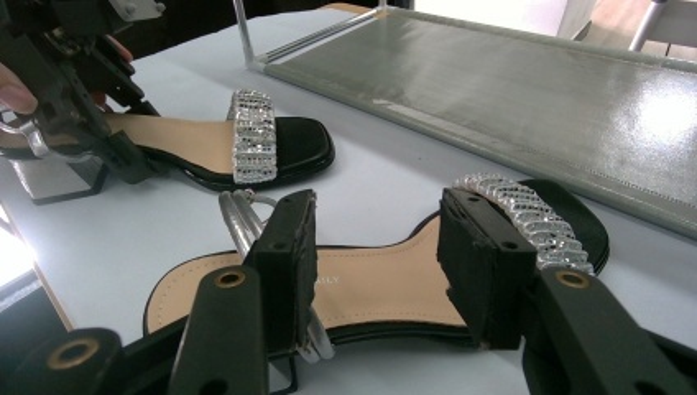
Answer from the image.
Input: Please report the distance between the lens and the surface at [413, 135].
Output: Approximately 0.312 metres.
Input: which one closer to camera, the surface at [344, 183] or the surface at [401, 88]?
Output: The surface at [344, 183] is closer to the camera.
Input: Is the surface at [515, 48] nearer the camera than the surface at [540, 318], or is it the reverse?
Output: The surface at [540, 318], it seems.
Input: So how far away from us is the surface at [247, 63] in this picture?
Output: Close to 0.430 metres.
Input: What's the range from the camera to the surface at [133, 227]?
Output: I'd estimate 0.253 metres.
